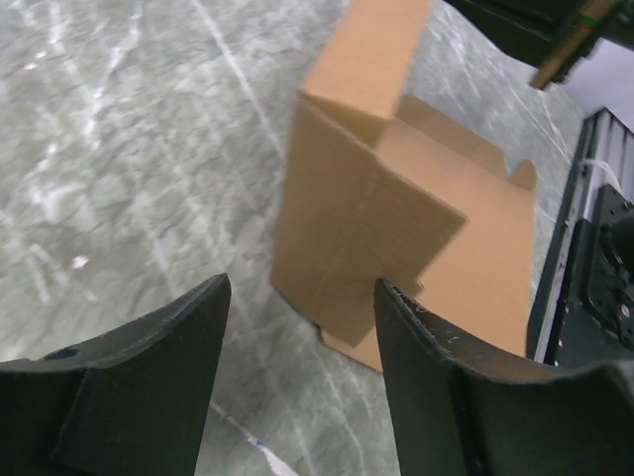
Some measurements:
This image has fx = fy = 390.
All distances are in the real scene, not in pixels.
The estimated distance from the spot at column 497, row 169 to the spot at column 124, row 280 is 34 centimeters.
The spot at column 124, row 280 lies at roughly 19 centimeters from the camera.
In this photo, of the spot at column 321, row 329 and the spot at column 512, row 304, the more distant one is the spot at column 512, row 304.
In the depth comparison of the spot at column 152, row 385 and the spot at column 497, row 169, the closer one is the spot at column 152, row 385.
